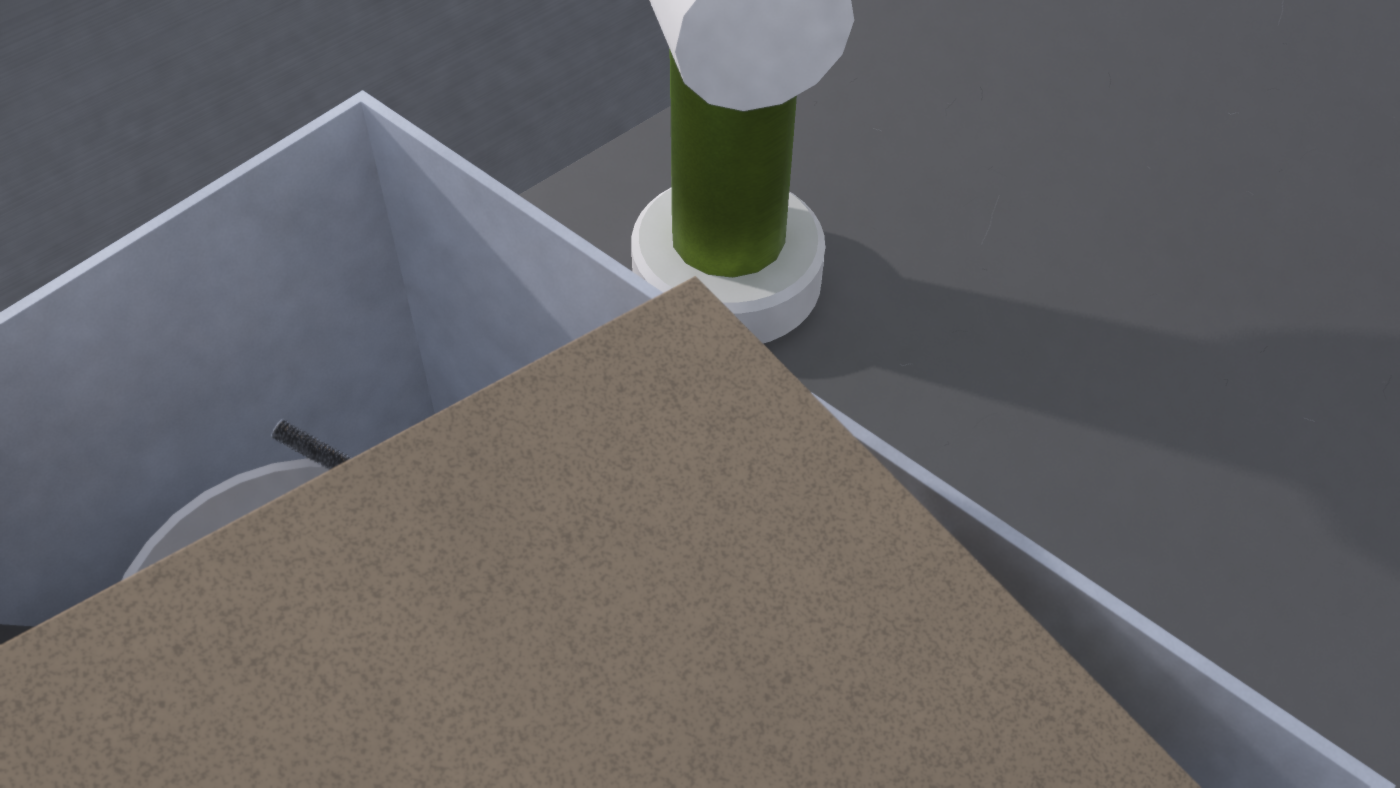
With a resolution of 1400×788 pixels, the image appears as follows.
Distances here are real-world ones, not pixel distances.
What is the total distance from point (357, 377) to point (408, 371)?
0.031 meters

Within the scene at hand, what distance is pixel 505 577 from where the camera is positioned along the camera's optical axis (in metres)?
0.322

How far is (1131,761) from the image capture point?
33.9 centimetres

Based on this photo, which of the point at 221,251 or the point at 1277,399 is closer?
the point at 221,251

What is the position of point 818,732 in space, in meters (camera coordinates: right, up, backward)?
(0.028, -0.079, -0.320)

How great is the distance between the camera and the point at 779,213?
68.5 cm

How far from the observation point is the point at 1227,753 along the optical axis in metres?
0.377

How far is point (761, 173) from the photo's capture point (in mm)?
652

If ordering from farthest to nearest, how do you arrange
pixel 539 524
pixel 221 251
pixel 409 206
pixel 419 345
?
pixel 419 345 → pixel 409 206 → pixel 221 251 → pixel 539 524

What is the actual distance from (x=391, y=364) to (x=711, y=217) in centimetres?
17.3

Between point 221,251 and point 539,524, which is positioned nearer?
point 539,524

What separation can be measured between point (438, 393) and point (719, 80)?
0.625 feet

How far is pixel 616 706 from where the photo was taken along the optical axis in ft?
1.017

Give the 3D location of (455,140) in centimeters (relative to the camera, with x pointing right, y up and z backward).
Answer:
(-21.4, 22.2, -120.3)

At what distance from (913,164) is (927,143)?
2.1 cm

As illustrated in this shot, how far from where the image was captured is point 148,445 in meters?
0.516

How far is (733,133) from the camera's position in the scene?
24.75 inches

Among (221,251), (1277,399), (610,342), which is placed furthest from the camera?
(1277,399)

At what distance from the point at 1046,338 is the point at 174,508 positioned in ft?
1.434

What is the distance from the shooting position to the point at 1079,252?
2.509 ft

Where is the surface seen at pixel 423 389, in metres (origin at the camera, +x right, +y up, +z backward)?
(-0.127, 0.002, -0.633)

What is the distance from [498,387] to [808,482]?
85 millimetres
